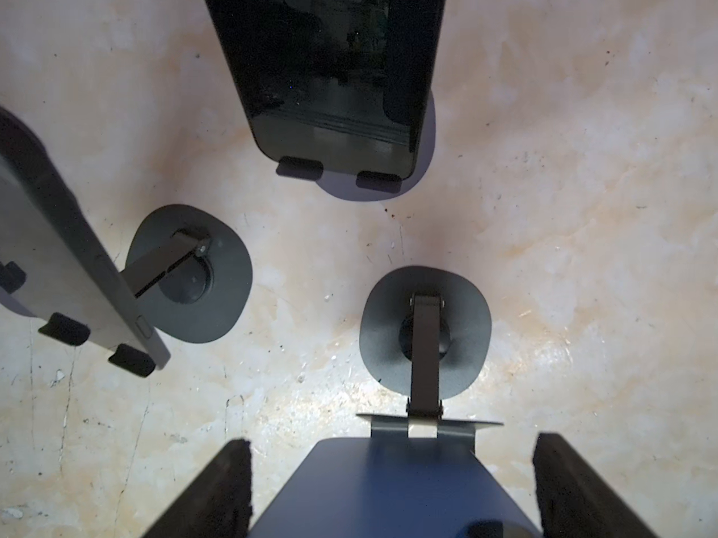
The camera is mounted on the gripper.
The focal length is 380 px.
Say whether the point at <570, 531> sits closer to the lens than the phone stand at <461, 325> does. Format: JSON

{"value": true}

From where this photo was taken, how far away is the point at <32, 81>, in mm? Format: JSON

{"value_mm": 255}

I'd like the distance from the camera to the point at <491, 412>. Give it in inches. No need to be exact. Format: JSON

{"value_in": 10}

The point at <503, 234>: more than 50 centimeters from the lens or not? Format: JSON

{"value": false}

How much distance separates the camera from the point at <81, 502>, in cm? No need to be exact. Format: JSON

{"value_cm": 31}

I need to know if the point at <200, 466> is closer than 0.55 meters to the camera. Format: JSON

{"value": true}

